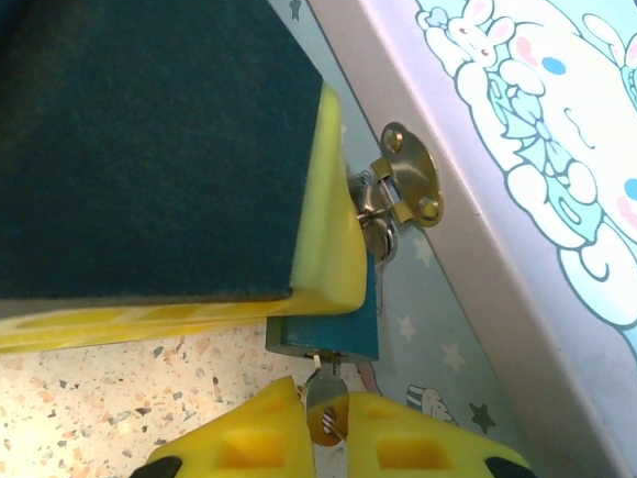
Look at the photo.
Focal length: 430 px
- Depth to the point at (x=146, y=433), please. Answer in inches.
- Approximately 4.2 in
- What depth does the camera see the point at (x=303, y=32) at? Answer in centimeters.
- Approximately 10.6 cm
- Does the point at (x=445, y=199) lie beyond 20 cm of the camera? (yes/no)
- No
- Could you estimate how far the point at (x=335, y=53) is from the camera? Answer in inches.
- Approximately 3.9 in
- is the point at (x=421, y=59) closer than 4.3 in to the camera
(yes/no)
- Yes
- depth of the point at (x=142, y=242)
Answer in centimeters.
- Approximately 3.7 cm
